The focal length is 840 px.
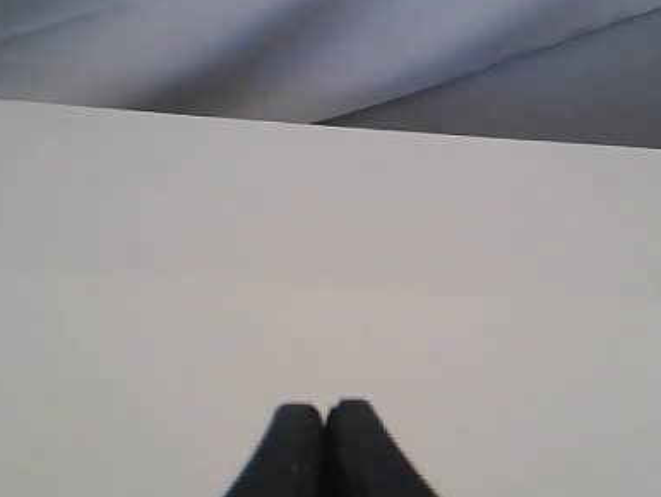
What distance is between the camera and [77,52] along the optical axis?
3.105 ft

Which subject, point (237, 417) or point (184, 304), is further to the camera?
point (184, 304)

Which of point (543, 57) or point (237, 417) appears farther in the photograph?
point (543, 57)

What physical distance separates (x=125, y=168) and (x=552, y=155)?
0.330m

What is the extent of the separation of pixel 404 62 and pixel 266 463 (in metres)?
0.876

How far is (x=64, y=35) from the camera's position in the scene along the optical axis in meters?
0.937

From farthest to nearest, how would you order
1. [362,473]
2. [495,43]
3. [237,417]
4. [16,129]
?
[495,43] → [16,129] → [237,417] → [362,473]

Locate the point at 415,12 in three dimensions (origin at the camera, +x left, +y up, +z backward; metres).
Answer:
(-0.090, 0.249, -0.905)

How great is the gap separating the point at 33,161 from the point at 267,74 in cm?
38.2

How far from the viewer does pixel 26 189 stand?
1.920 ft

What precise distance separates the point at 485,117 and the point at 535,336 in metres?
0.545

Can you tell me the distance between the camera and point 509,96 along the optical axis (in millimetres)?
952

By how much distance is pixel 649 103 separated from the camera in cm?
94.5

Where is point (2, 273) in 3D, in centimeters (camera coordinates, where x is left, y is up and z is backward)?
(19.3, -1.5, -49.5)

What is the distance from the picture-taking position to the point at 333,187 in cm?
60.7

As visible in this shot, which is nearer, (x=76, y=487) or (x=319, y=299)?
(x=76, y=487)

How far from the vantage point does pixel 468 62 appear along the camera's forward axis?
0.932 metres

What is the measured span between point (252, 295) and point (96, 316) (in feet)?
0.287

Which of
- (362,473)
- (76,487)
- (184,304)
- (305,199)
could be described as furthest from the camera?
(305,199)

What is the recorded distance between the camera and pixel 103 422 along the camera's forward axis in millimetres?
392

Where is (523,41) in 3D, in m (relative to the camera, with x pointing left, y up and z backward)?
(-0.206, 0.220, -0.916)

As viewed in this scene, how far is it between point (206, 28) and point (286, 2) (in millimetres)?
93

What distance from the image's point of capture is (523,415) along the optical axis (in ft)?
1.337
